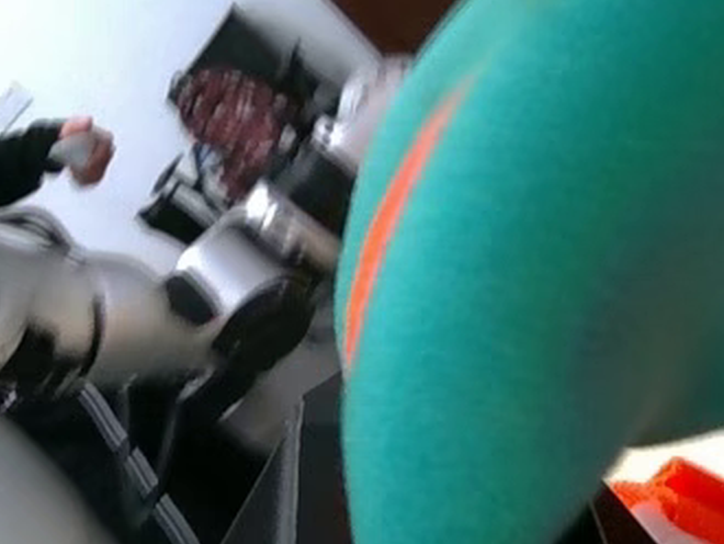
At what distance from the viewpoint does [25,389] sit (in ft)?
1.138

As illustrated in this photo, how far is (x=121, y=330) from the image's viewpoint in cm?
37.9

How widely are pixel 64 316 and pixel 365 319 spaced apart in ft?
1.064

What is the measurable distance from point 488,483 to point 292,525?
18 millimetres

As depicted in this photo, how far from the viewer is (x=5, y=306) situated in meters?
0.339

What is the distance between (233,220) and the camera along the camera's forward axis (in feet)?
1.380

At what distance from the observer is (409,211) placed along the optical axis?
0.199 feet

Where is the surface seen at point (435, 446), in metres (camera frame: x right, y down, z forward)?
(0.005, 0.012, 0.057)

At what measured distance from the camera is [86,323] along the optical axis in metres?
0.367

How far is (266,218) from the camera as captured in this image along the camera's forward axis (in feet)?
1.343

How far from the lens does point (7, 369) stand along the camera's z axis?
0.338 metres

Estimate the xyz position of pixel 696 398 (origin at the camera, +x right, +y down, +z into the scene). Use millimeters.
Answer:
(26, 10, 68)

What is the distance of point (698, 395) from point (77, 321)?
0.331 meters

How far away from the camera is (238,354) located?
40.9cm

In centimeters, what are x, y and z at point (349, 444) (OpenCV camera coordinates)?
(-0.1, 1.2, 5.9)
